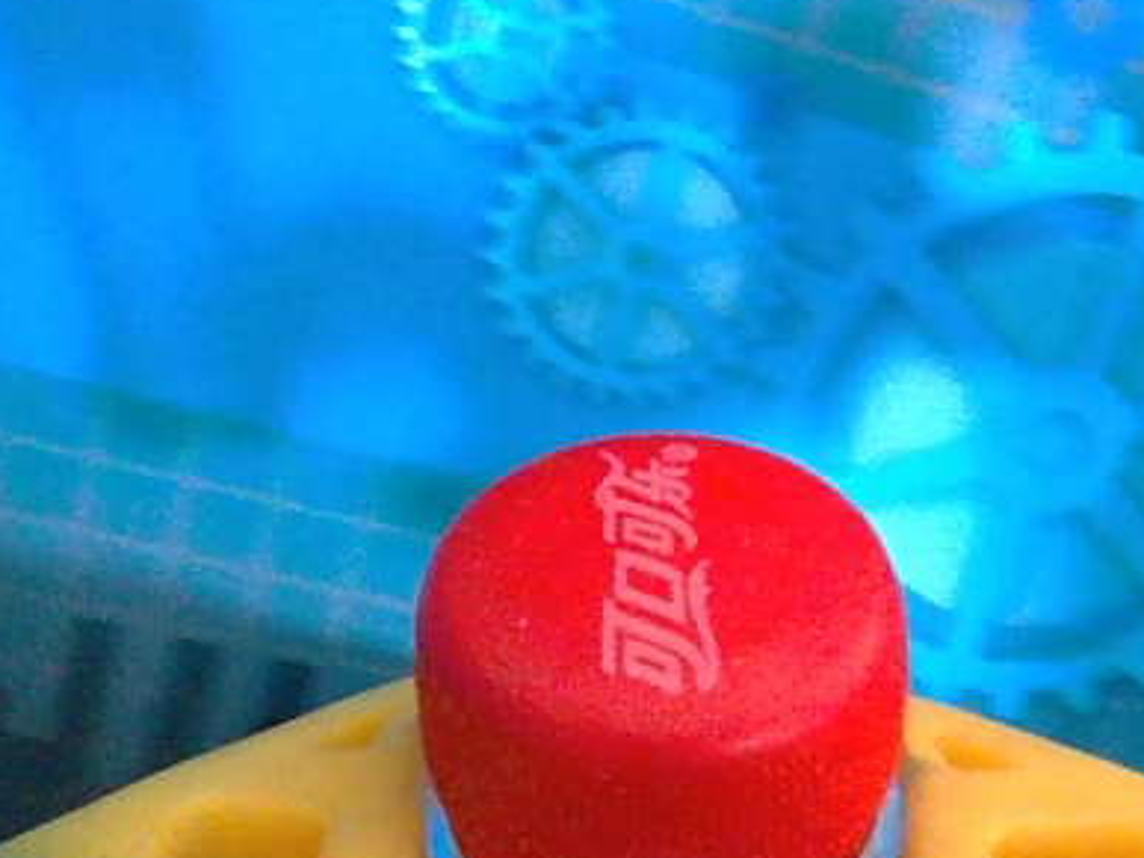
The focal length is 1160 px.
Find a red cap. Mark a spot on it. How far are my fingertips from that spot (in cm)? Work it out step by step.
Where the fingertips would meet: pixel (665, 755), depth ~ 9.3 cm
Red cap: pixel (660, 637), depth ~ 6.5 cm
Forward = object depth - fingertip depth = 6.5 - 9.3 = -2.8 cm
Right of the fingertips ~ -0.1 cm
Down from the fingertips ~ -1.7 cm
Straight-line distance = sqrt(forward**2 + right**2 + down**2) = sqrt((-2.8)**2 + (-0.1)**2 + (-1.7)**2) = 3.3 cm
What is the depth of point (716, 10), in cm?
44.2
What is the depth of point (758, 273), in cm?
47.5
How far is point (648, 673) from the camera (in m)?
0.063
